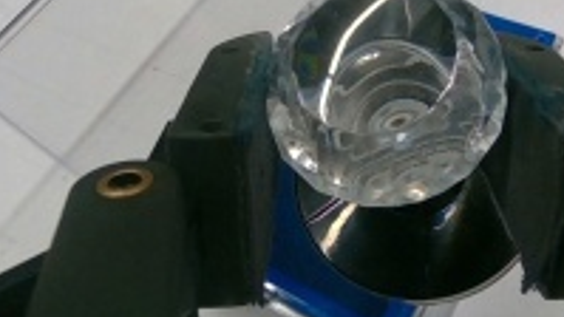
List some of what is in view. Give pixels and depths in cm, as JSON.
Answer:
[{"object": "stamp", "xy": [389, 86], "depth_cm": 9.6}]

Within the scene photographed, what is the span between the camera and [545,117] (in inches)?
3.20

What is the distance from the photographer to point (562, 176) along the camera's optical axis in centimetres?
7.7

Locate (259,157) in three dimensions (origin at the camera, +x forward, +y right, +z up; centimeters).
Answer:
(8.9, -0.3, 0.0)

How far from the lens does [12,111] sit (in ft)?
0.592

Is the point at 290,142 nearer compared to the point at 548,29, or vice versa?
the point at 290,142

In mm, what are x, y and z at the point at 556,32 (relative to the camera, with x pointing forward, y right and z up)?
(236, 111, 51)

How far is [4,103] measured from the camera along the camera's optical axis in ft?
0.583

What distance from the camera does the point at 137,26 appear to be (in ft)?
0.655

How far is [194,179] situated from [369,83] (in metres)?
0.032

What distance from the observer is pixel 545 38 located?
0.216 m

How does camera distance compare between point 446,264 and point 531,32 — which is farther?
point 531,32

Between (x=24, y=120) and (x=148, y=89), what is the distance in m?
0.091

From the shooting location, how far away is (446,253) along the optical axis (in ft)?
0.383

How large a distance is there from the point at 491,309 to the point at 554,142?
128mm

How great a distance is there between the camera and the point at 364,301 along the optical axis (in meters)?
0.189

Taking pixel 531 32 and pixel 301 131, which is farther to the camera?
pixel 531 32
